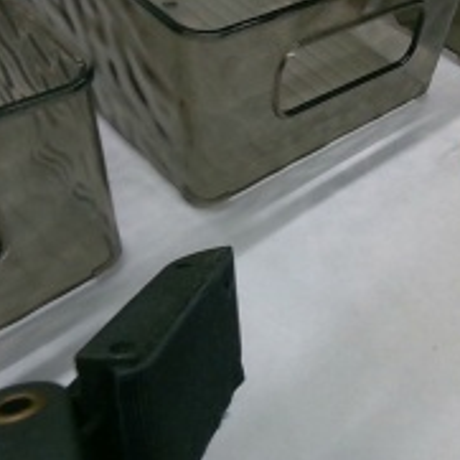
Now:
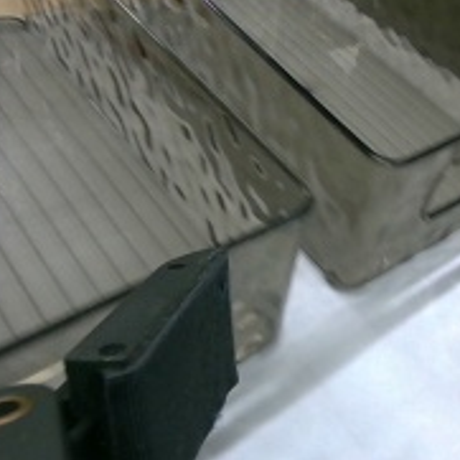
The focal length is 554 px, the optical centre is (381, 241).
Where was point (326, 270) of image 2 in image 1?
[179, 186]
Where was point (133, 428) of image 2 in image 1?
on the gripper
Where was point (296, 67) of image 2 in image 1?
out of view
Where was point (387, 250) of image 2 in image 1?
[244, 156]
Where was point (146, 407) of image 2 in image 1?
on the gripper
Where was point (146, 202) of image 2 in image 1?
out of view
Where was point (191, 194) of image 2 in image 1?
hidden
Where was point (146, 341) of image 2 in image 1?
on the gripper
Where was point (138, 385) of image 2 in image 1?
on the gripper
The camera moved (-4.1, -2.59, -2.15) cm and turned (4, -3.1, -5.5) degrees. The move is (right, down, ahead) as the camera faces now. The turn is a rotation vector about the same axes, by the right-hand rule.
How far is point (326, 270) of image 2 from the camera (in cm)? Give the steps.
Same point in image 1: (179, 186)
Lens distortion: small
Without the rotation = (179, 186) rotated by (-4, 3.1, 5.5) degrees = (217, 208)
Parallax in x = 217 − 326 = -109 px
Pixels from centre = 217 − 381 = -164 px
Depth = (focal length × move right − pixels from centre × move ahead) / parallax = (554 × (-4.1) − (-164) × (-2.15)) / (-109) = (-2271.4 − 352.6) / (-109) = -2624 / (-109) = 24.1 cm
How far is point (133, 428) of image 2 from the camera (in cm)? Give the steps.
Same point in image 1: it moves with the camera, so can't triangulate
Depth ≈ 6.5 cm
